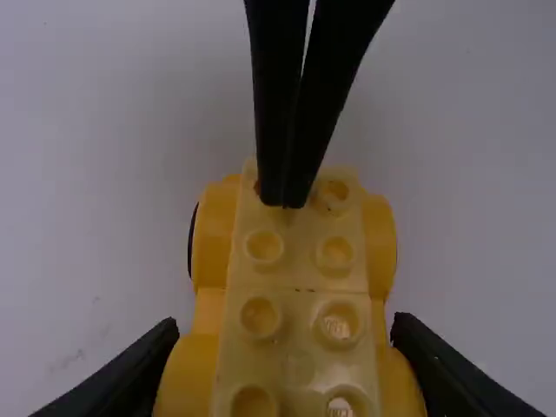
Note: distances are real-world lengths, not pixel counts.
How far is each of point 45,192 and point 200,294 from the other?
3.62 inches

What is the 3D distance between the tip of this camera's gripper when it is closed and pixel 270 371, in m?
0.032

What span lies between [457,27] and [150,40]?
0.205 m

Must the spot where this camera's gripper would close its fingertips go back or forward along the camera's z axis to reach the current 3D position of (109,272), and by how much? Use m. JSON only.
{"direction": "forward", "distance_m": 0.020}

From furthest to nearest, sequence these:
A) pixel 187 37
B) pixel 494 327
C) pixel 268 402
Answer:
pixel 187 37 > pixel 494 327 > pixel 268 402

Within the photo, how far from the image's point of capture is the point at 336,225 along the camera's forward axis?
81mm

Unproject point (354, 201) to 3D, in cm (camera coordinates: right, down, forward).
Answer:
(1.7, -0.2, 8.5)

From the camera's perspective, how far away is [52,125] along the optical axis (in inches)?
5.93

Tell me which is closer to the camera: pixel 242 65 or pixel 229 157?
pixel 229 157

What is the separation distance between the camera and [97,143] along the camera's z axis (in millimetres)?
147

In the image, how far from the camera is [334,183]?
3.45 inches

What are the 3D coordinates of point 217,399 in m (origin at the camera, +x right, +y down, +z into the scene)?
(-0.013, 0.035, 0.064)

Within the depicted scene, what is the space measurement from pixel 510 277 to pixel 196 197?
0.408ft

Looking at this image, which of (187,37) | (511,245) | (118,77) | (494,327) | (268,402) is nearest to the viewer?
(268,402)

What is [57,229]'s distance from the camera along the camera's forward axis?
12.2 centimetres

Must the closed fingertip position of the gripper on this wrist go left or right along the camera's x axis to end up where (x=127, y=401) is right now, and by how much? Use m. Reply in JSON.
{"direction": "left", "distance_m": 0.029}

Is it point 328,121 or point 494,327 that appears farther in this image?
point 494,327

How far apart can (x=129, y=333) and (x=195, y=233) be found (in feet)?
0.151

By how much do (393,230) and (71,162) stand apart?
0.130 meters

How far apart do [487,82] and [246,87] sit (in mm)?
144

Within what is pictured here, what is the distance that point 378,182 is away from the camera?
0.148 metres

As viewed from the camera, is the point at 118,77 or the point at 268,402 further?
the point at 118,77

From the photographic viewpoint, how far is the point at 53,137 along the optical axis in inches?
5.78

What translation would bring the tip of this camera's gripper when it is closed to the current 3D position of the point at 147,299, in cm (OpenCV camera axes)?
(-4.6, -0.6, 1.6)

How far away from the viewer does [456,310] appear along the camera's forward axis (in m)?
0.118

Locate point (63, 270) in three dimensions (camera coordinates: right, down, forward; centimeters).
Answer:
(-7.5, 2.0, 11.4)

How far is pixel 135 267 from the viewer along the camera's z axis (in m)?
0.117
